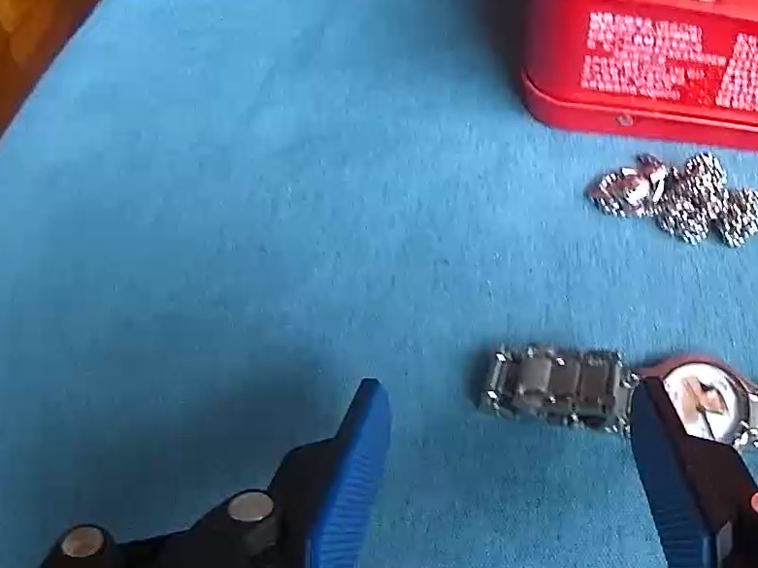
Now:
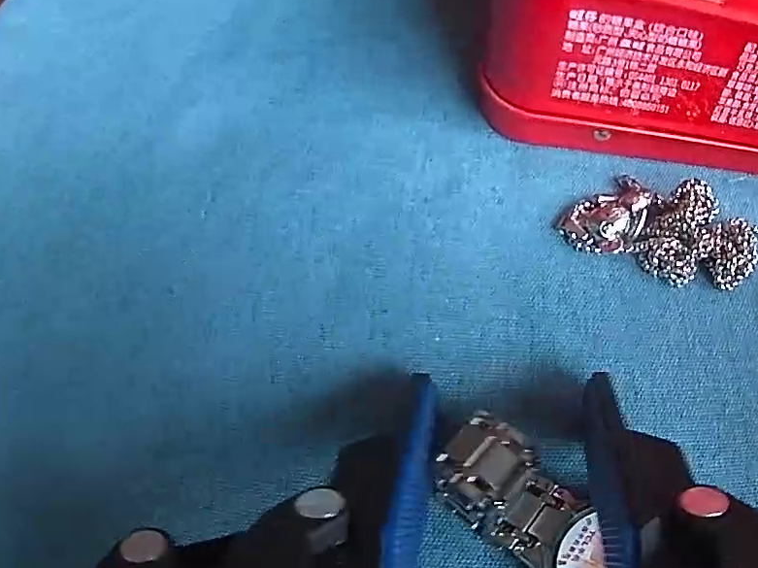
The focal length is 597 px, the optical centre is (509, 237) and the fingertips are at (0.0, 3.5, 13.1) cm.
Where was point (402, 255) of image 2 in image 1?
[459, 221]
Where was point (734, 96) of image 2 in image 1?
[733, 82]
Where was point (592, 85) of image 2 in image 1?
[614, 77]
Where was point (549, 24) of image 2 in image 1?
[577, 28]
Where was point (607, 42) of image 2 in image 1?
[623, 39]
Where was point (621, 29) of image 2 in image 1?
[634, 28]
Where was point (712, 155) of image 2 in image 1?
[720, 135]
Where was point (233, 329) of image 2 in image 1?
[312, 288]
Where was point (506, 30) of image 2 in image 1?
[541, 35]
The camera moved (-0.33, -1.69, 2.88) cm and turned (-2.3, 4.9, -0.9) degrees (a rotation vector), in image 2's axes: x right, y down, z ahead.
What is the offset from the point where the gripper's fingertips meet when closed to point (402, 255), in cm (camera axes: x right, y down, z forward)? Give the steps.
In image 1: (459, 221)
Lens distortion: small
Without the rotation = (459, 221) rotated by (2.3, -4.9, 0.9) degrees = (407, 195)
Shift in y = 195 − 255 = -60 px
Pixels from centre = 195 − 237 = -42 px
Depth = (focal length × move down − pixels from centre × move ahead) / shift = (597 × (-1.69) − (-42) × 2.88) / (-60) = (-1008.93 − (-120.96)) / (-60) = -887.97 / (-60) = 14.8 cm
Right of the camera = (x − centre x) × depth / focal length = (402 − 509) × 14.8 / 597 = -2.7 cm
Down from the camera = (y − centre y) × depth / focal length = (255 − 237) × 14.8 / 597 = 0.4 cm
Offset = (right, down, depth) − fingertips = (-2.7, 0.4, 14.8) − (0.0, 3.5, 13.1) = (-2.7, -3.1, 1.7) cm
Between the fingers? no
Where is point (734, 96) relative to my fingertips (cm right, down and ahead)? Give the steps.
In image 1: (733, 82)
Lens distortion: too large to triangulate
Depth by eye ≈ 14.4 cm
Right of the camera ≈ 5.8 cm
Down from the camera ≈ -3.6 cm
Offset = (right, down, depth) − fingertips = (5.8, -3.6, 14.4) − (0.0, 3.5, 13.1) = (5.8, -7.1, 1.3) cm
Between the fingers? no
